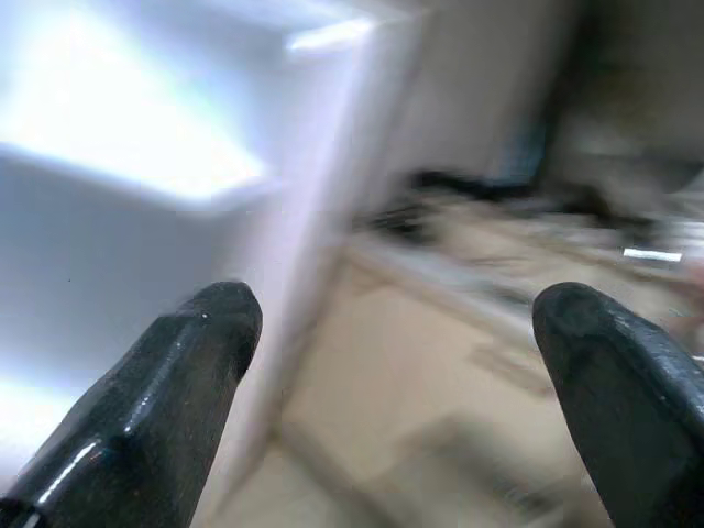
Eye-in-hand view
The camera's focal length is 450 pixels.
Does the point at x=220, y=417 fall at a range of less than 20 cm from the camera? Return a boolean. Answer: True
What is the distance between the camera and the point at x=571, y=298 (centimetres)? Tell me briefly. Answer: Looking through the camera, the point at x=571, y=298 is about 8.8 cm away.
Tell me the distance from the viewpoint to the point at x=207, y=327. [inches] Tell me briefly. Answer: Along the camera's viewing axis, the point at x=207, y=327 is 2.9 in out.
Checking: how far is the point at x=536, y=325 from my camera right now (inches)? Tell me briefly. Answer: The point at x=536, y=325 sits 3.9 in from the camera.
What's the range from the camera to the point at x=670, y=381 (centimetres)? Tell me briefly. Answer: Relative to the camera, the point at x=670, y=381 sits at a depth of 6.1 cm.
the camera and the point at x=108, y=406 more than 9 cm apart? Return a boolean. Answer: False
